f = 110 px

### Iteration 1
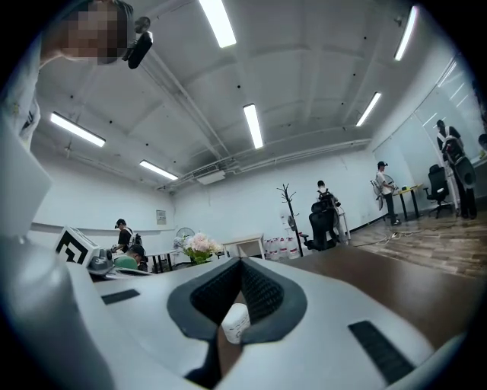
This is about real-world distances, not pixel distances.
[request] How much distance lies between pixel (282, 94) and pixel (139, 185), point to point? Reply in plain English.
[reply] The Euclidean distance from pixel (282, 94) to pixel (139, 185) measures 4.68 m.

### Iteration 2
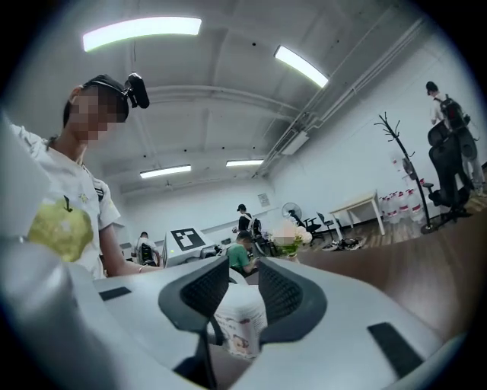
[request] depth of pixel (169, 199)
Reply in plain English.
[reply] In this image, the depth of pixel (169, 199) is roughly 3.35 m.

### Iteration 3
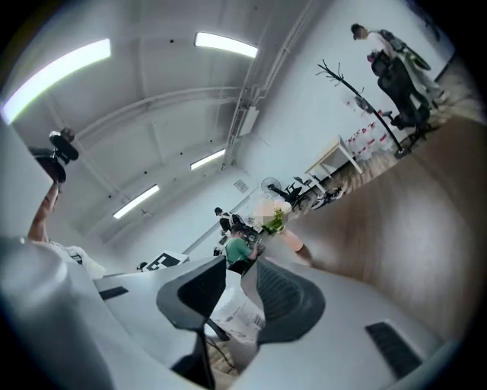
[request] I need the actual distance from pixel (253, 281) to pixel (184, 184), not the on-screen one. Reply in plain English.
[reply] The direct distance between pixel (253, 281) and pixel (184, 184) works out to 3.73 m.
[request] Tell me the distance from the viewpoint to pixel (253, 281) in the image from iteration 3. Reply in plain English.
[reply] From where the picture was taken, pixel (253, 281) in the image from iteration 3 is about 0.54 m away.
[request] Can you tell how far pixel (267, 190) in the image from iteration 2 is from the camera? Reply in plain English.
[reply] The z-distance from the camera to pixel (267, 190) in the image from iteration 2 is 4.63 m.
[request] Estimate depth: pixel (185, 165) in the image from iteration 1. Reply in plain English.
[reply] The camera sees pixel (185, 165) in the image from iteration 1 at a depth of 3.32 m.
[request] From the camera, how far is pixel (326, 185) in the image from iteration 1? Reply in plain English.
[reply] Looking through the camera, pixel (326, 185) in the image from iteration 1 is about 2.94 m away.
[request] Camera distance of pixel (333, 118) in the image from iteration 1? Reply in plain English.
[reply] The distance between the camera and pixel (333, 118) in the image from iteration 1 comes out to 2.67 m.
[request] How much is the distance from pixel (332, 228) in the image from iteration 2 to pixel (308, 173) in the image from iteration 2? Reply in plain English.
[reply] Pixel (332, 228) in the image from iteration 2 and pixel (308, 173) in the image from iteration 2 sit about 1.74 m from each other.
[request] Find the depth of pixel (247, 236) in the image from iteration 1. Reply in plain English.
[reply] The distance between the camera and pixel (247, 236) in the image from iteration 1 comes out to 3.04 m.
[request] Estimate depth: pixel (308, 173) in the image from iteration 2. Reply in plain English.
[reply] Pixel (308, 173) in the image from iteration 2 lies at roughly 3.16 m from the camera.
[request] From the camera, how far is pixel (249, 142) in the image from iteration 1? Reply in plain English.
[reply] The picture puts pixel (249, 142) in the image from iteration 1 at a depth of 3.25 m.
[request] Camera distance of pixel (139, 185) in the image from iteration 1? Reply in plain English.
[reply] The distance between the camera and pixel (139, 185) in the image from iteration 1 comes out to 2.89 m.
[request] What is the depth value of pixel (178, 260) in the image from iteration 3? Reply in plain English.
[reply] In camera coordinates, pixel (178, 260) in the image from iteration 3 has a depth of 0.19 m.
